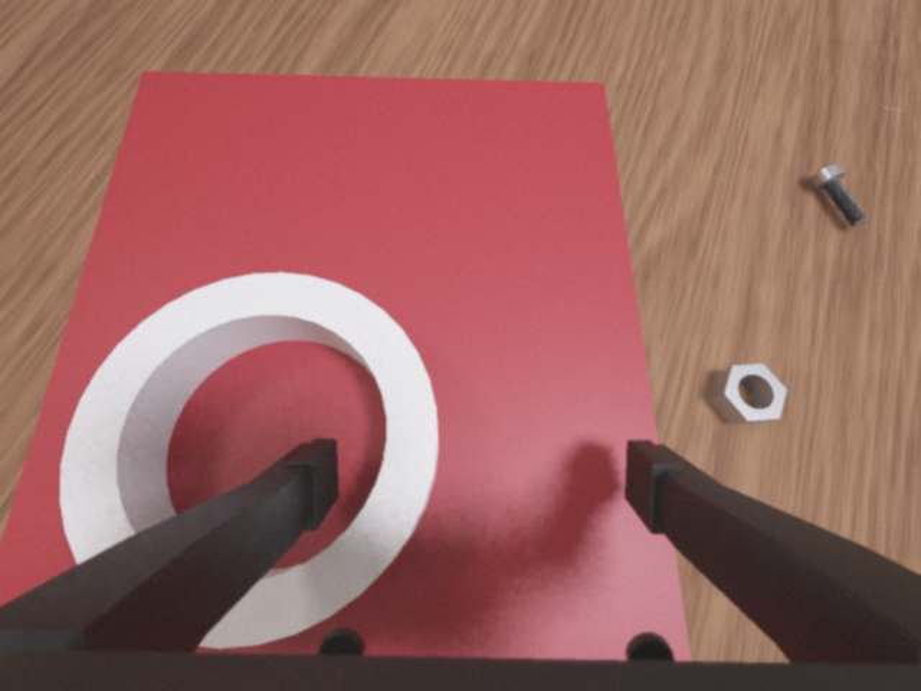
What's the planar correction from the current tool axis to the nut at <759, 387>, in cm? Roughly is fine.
10 right / 2 up
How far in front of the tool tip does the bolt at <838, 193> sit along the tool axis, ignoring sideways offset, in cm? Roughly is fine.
7
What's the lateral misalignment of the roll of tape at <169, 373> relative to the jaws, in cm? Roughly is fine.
10 left
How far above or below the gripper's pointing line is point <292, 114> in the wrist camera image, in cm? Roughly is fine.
13 up
